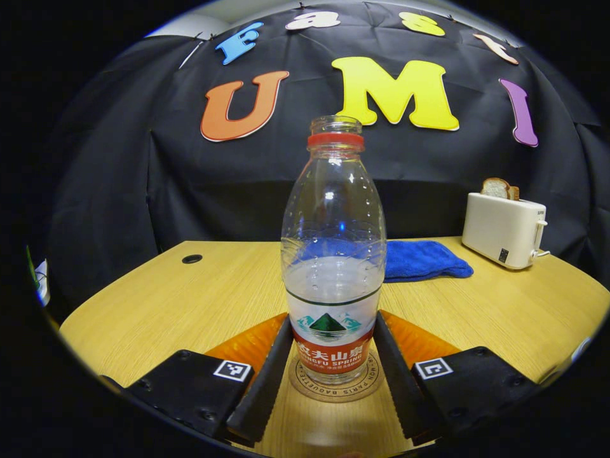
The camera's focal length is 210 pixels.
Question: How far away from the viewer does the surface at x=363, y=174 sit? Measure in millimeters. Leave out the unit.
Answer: 90

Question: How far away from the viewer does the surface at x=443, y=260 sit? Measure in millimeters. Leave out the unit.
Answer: 286

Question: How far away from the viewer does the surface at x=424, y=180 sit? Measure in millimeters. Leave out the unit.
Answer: 402

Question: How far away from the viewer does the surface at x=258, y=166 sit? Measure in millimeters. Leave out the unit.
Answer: 473

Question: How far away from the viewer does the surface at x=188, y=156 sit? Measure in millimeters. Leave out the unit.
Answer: 502

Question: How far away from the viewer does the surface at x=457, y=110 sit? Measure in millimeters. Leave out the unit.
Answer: 332

